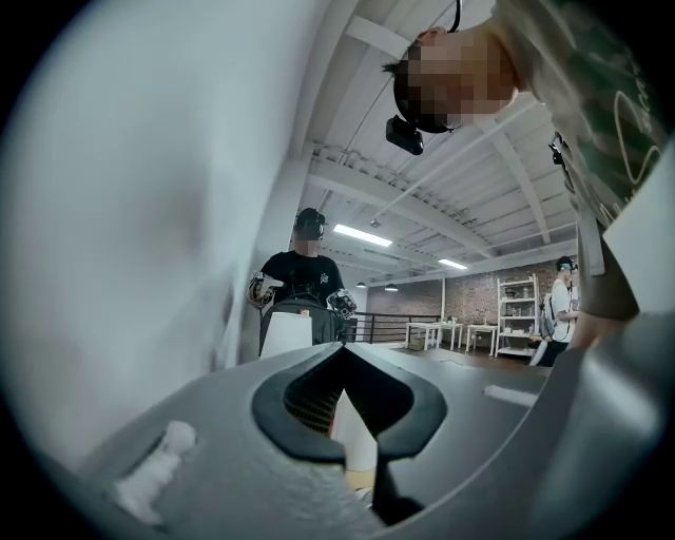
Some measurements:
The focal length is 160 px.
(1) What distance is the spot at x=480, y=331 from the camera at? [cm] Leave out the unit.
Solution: 357
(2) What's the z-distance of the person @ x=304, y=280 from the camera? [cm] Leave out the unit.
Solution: 89
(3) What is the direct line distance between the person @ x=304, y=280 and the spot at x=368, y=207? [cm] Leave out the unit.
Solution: 259
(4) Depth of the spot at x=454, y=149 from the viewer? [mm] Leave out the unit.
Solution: 1422
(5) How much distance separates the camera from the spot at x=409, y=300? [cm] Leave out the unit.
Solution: 504
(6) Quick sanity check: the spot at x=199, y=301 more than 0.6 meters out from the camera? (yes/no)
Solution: No.
